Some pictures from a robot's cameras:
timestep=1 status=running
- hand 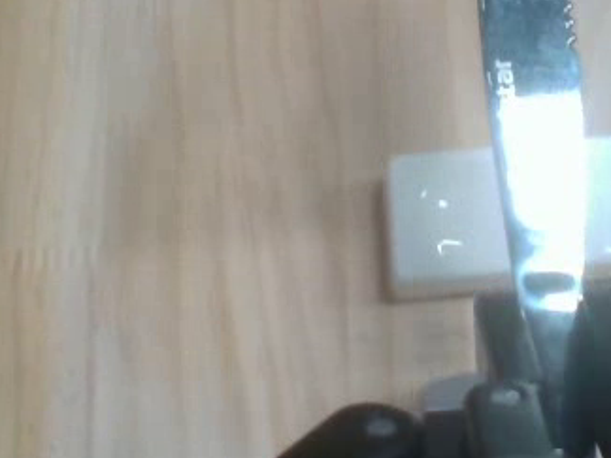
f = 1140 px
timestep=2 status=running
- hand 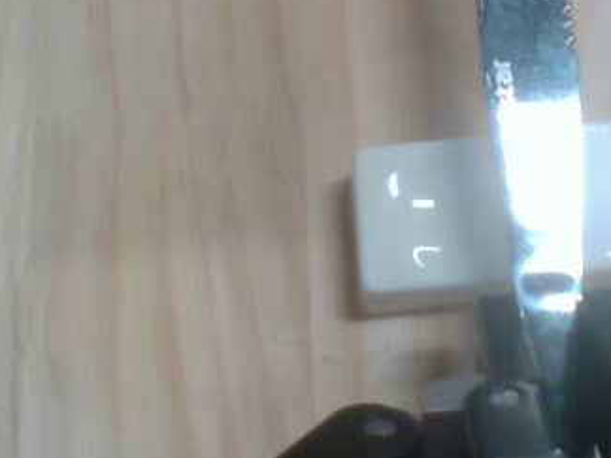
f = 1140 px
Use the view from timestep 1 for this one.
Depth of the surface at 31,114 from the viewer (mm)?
307 mm
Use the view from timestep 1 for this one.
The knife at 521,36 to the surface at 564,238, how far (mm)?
32 mm
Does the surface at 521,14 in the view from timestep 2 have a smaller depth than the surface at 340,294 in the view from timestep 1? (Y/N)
Y
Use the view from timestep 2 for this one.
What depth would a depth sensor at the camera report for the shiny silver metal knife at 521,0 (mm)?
180 mm
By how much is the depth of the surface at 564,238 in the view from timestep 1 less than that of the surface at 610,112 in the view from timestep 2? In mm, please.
69 mm
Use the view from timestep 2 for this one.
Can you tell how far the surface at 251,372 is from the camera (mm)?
242 mm
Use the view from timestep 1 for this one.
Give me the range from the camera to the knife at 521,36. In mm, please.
174 mm
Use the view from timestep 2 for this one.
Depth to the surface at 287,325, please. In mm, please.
243 mm
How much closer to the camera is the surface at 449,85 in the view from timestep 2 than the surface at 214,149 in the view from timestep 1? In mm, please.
44 mm
